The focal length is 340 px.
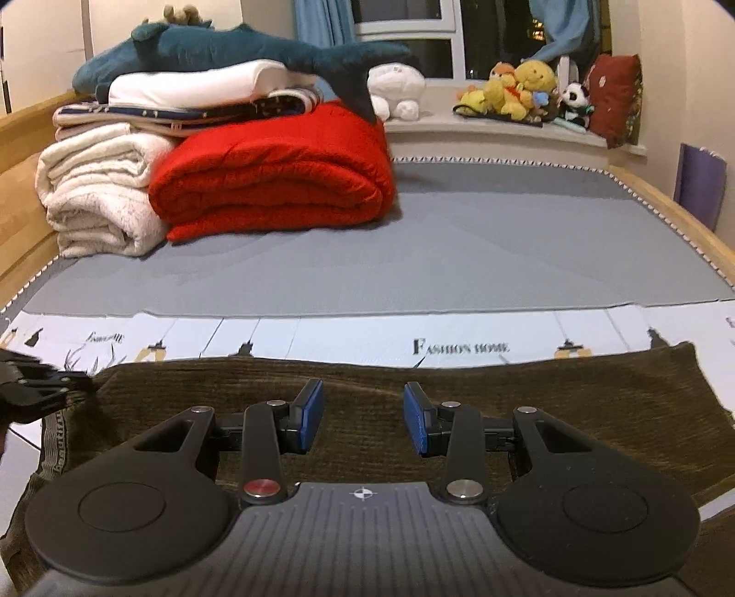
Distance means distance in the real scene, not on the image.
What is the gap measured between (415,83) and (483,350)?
3.388ft

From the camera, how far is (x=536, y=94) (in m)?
1.009

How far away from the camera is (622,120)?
0.825 meters

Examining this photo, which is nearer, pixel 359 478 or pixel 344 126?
pixel 359 478

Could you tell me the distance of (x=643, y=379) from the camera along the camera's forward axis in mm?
318

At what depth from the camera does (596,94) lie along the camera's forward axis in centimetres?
89.8

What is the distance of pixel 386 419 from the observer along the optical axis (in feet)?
1.120

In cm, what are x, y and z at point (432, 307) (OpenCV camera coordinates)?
(9.8, 0.1, 49.4)

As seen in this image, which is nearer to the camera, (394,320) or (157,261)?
(394,320)

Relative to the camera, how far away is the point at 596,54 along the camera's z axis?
3.189 feet

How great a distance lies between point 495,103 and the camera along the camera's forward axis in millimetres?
1104

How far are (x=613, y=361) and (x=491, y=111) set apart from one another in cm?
117.8

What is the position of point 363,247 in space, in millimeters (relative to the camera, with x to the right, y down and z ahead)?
(-4, -115, 661)

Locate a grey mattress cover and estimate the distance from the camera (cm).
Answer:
(460, 257), 59.4 cm

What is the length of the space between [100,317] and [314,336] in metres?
0.490

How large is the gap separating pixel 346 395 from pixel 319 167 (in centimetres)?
45.0

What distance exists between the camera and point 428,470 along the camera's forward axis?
0.936 feet

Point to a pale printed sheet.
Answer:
[349,335]

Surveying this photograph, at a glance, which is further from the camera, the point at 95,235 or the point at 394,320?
the point at 95,235
